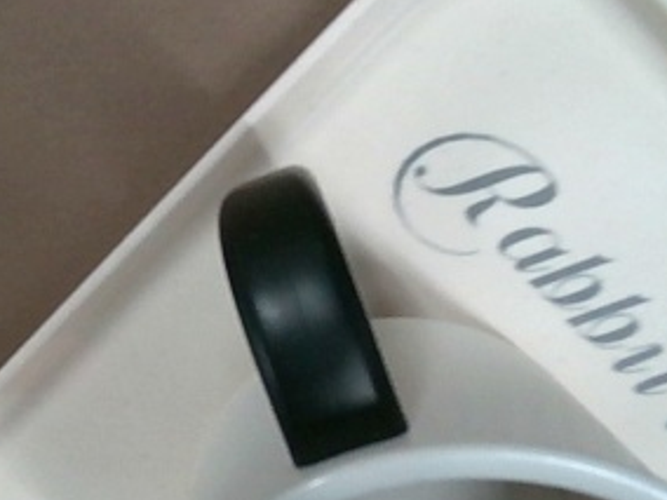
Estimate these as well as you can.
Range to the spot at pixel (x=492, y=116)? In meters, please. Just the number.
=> 0.19
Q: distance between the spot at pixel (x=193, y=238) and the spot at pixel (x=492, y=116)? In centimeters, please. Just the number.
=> 7
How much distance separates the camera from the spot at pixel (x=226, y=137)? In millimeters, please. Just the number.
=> 181
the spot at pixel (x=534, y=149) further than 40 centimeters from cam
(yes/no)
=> No.
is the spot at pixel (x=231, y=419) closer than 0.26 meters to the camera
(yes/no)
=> Yes.
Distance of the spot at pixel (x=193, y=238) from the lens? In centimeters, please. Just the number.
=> 19
